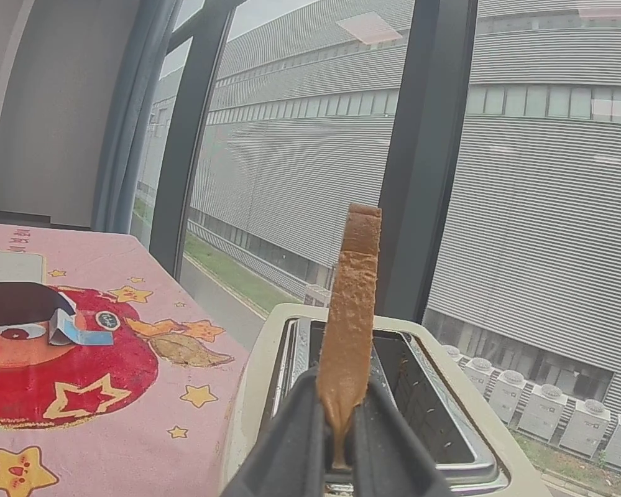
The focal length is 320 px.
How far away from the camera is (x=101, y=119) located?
10.012ft

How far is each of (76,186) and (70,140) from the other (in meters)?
0.50

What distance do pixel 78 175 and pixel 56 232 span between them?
9.958 ft

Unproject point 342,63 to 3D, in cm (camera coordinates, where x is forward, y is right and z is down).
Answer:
(88.0, 9.1, -55.9)

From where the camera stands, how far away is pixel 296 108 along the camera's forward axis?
3.405 feet

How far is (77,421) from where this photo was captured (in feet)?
0.84

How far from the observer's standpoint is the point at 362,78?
32.40 inches

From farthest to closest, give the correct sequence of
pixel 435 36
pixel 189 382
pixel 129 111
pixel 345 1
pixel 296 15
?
1. pixel 129 111
2. pixel 296 15
3. pixel 345 1
4. pixel 435 36
5. pixel 189 382

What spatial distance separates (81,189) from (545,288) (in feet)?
13.28

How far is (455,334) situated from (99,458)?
61.2 centimetres

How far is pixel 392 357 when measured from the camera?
0.20 m

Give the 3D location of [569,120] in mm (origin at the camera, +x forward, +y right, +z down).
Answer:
(435, 455, -217)

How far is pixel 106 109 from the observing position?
9.968 ft

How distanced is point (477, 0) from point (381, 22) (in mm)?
299

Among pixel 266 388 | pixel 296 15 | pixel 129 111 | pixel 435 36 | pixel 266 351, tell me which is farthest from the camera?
pixel 129 111

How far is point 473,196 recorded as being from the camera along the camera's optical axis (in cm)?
58.7

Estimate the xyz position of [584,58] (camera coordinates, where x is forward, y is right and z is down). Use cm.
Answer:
(39.6, 49.2, -33.3)

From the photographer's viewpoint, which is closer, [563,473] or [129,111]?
[563,473]

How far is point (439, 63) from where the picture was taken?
1.761 feet

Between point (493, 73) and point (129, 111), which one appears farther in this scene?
point (129, 111)

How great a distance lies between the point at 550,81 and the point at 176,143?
165.6 cm

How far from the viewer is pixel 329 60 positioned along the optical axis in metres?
0.92

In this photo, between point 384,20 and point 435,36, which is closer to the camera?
point 435,36
